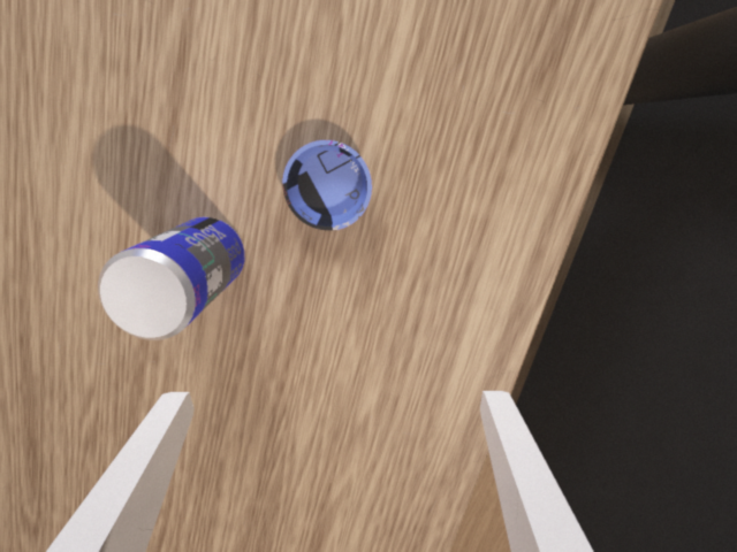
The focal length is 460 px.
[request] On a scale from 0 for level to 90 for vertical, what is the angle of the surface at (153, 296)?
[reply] 0 degrees
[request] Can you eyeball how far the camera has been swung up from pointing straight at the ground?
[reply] 18 degrees
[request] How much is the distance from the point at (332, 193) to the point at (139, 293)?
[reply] 17.3 centimetres
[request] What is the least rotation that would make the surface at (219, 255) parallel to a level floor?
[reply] 90 degrees
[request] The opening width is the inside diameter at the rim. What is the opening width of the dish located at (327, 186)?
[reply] 6.6 centimetres
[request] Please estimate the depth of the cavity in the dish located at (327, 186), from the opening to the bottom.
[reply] 2.0 centimetres
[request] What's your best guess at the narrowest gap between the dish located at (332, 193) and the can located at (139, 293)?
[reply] 5.9 centimetres
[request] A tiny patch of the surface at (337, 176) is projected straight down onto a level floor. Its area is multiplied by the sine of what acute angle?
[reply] 90 degrees
